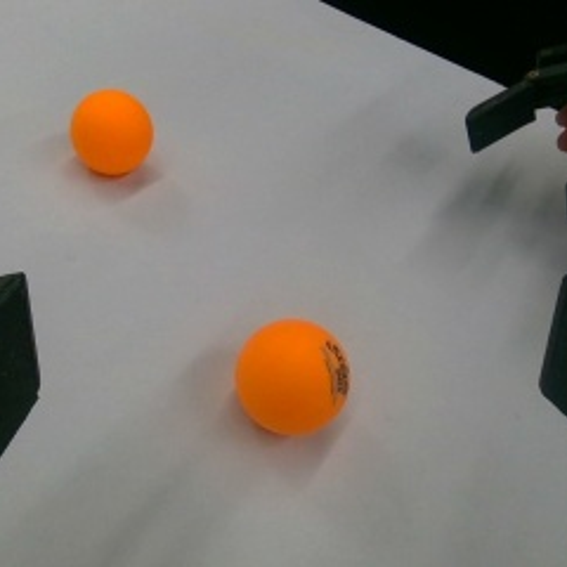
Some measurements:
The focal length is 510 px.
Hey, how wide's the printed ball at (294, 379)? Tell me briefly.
The real-world width of the printed ball at (294, 379) is close to 38 mm.

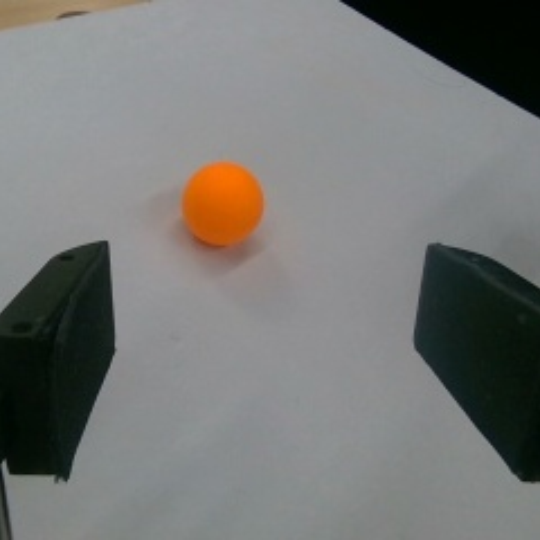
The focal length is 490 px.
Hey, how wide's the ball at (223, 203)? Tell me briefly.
The real-world width of the ball at (223, 203) is close to 40 mm.

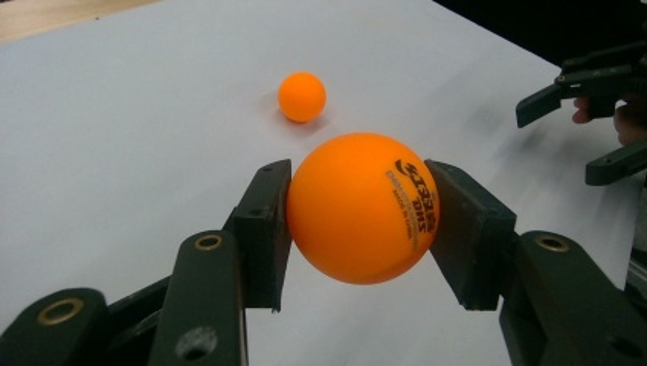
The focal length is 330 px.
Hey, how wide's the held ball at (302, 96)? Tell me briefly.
The real-world width of the held ball at (302, 96) is close to 38 mm.

